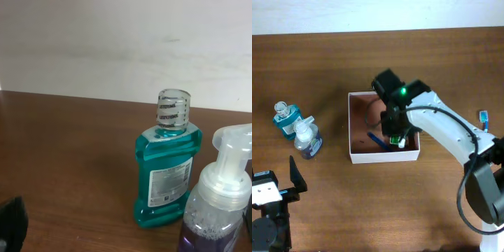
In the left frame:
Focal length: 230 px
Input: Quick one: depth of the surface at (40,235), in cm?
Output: Roughly 28.1 cm.
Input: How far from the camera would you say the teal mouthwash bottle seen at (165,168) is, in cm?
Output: Roughly 23.8 cm.
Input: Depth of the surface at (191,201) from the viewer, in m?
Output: Roughly 0.189 m.
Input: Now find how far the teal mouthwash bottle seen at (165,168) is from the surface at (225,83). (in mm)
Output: Roughly 419 mm.
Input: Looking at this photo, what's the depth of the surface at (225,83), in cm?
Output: Roughly 56.6 cm.
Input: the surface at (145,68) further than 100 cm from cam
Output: No.
